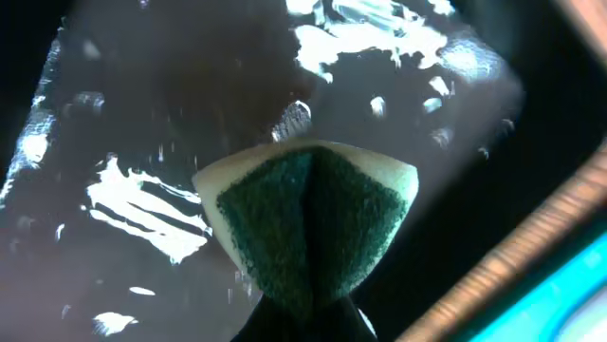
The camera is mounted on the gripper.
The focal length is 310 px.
Which one is less deep in the scene, the turquoise tray at (579, 299) or the sponge at (308, 223)? Tell me briefly.

The sponge is nearer the lens.

What's the distance to the surface at (108, 260) from the camera position? Tell me briefly.

I'd estimate 15 centimeters.

the depth at the surface at (394, 269)? Tell me briefly.

Somewhere near 17 centimeters.

what is the distance from camera to the surface at (561, 210) minus the distance to the surface at (42, 314)
Tell me briefly.

About 4 centimeters further away.

What's the depth of the surface at (228, 276) in this frame? Tell me briefly.

About 17 centimeters from the camera.

How far does the surface at (517, 54) lie from the point of view of this shot? Tell me briefly.

Roughly 13 centimeters.

